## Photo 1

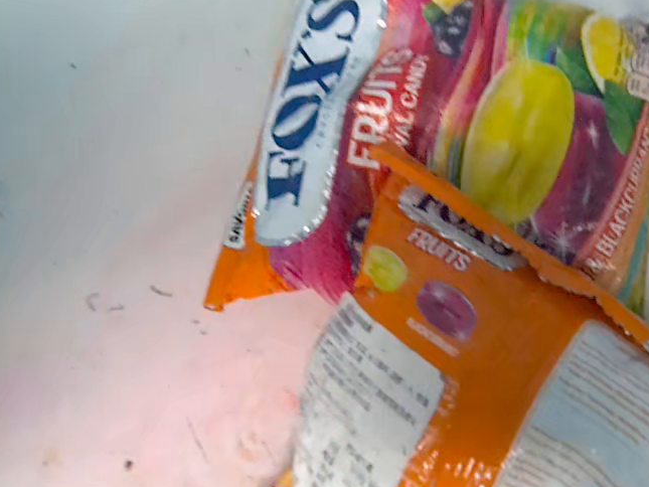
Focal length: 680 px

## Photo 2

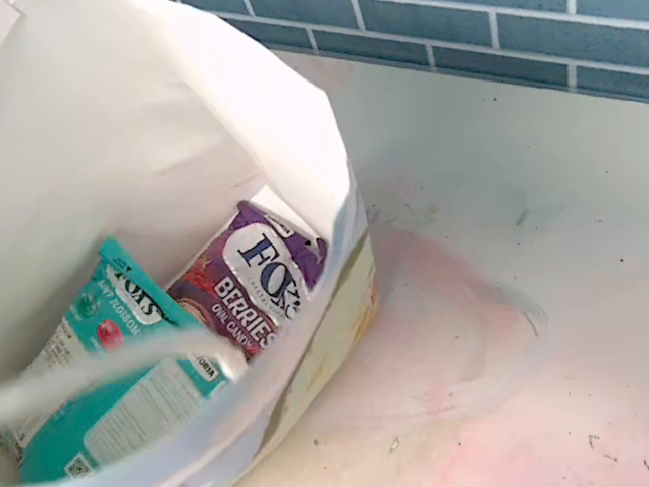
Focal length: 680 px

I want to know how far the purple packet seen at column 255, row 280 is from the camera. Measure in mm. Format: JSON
{"estimate_mm": 377}

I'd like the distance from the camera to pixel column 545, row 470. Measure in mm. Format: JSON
{"estimate_mm": 366}

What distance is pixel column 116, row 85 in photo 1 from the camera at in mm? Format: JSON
{"estimate_mm": 319}

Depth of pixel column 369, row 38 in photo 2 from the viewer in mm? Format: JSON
{"estimate_mm": 605}

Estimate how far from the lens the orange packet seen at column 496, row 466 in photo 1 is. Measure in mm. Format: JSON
{"estimate_mm": 166}

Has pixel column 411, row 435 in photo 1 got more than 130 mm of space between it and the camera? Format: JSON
{"estimate": true}

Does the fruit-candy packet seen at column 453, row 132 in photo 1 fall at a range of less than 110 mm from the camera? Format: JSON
{"estimate": false}

